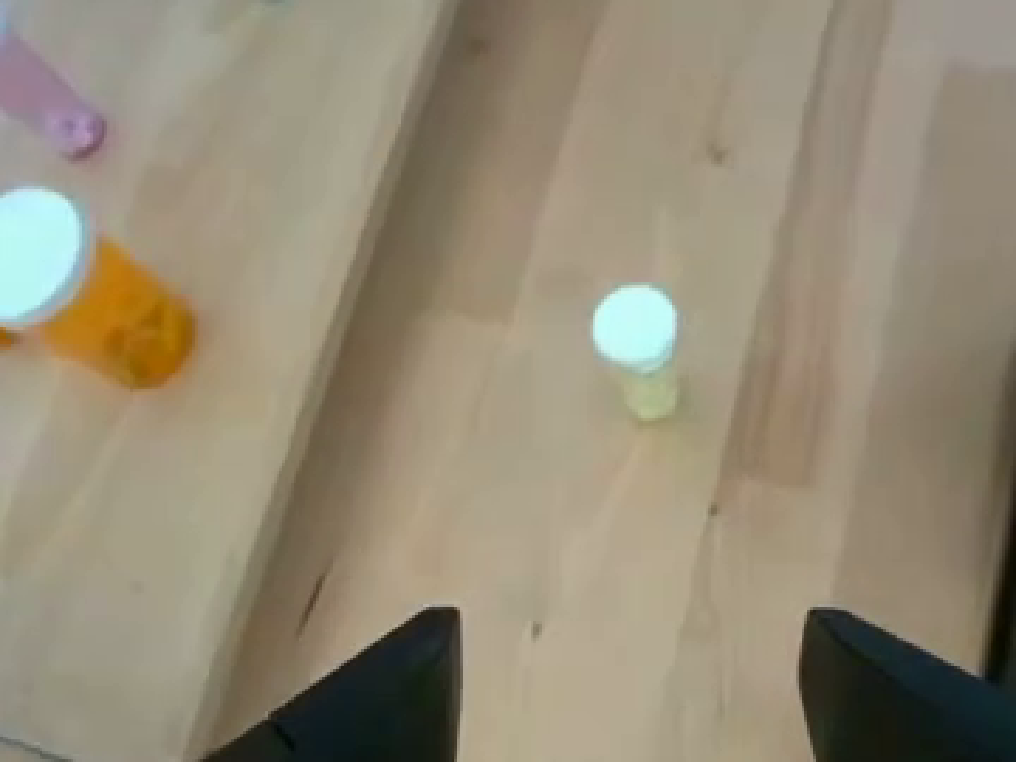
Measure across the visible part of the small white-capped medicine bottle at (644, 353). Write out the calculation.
Physical size ≈ 2.2 cm
Edges: (603, 355), (673, 352)
Size in the image = √((673 - 603)² + (355 - 352)²) = 70 px
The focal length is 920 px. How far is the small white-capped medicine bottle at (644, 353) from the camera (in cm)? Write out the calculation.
Depth = focal length × physical size / size in the image = 920 × 2.2 / 70 = 28.9 cm
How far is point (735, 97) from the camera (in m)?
0.37
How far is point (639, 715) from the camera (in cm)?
31.6
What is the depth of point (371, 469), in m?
0.36
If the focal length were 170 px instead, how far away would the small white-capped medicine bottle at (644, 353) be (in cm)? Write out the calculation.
Depth = focal length × physical size / size in the image = 170 × 2.2 / 70 = 5.3 cm
